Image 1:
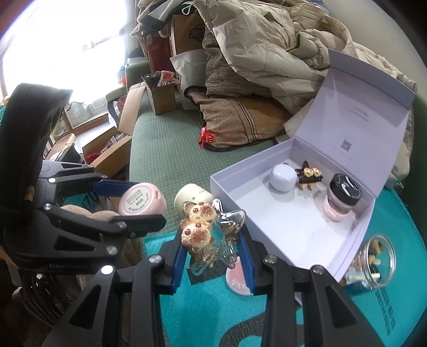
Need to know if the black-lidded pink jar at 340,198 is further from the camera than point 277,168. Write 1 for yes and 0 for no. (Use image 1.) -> 0
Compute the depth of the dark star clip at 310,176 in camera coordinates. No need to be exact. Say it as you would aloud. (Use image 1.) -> two hundred sixty-seven millimetres
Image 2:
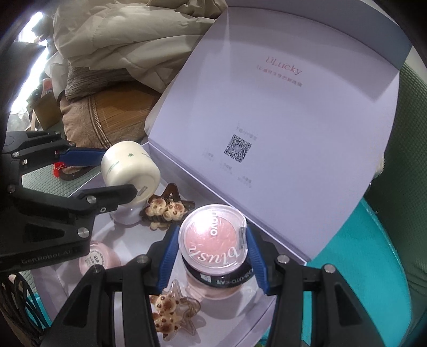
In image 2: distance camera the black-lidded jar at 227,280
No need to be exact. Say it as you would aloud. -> one hundred three millimetres
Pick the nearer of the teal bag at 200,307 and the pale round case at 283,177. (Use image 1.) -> the teal bag
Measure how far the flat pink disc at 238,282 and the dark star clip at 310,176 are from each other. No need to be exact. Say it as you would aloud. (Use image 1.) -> two hundred twenty millimetres
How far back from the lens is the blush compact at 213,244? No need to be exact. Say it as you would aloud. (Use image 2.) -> one hundred thirteen millimetres
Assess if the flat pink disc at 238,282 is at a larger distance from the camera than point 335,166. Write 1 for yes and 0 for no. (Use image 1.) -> 0
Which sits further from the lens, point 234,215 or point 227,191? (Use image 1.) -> point 227,191
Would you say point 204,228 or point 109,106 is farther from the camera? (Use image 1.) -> point 109,106
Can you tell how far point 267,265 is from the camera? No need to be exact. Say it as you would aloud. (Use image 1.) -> seventy-three millimetres
